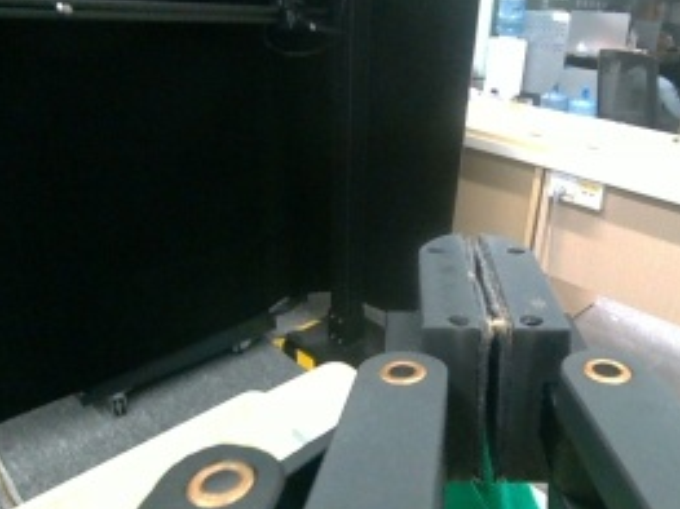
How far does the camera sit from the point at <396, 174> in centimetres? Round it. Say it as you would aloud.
One hundred fifty-seven centimetres.
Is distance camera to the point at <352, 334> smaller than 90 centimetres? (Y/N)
N.
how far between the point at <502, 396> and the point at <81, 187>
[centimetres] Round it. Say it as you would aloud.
One hundred thirty-eight centimetres.
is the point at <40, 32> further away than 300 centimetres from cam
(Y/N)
N.
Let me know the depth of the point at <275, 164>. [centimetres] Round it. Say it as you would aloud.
One hundred sixty-four centimetres.
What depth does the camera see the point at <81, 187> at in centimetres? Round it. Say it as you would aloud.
One hundred thirty-two centimetres.
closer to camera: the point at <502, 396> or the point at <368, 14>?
The point at <502, 396>.
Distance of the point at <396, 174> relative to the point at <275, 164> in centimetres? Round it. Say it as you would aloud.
Thirty-five centimetres.
